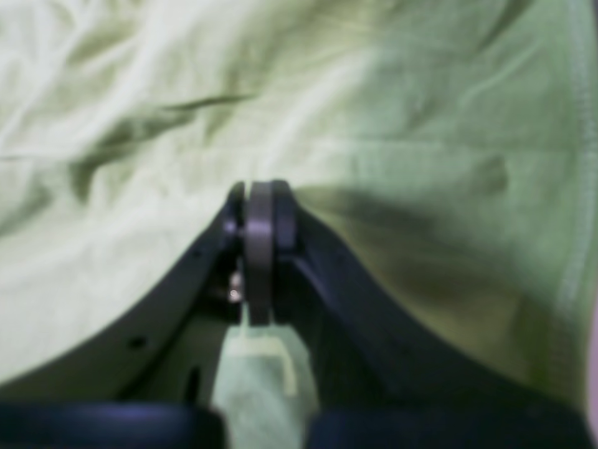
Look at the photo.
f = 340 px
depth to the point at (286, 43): 13.7 centimetres.
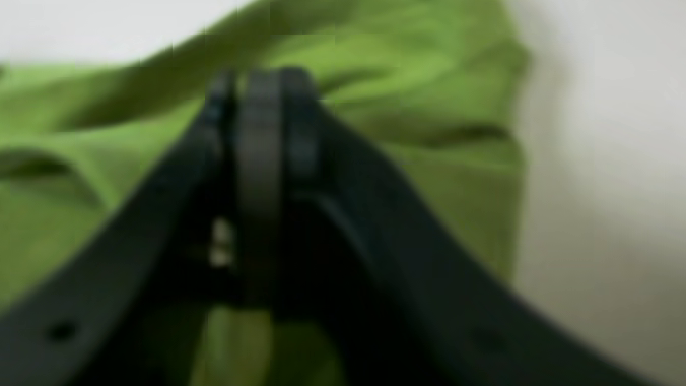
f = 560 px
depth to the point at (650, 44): 15.5 centimetres.
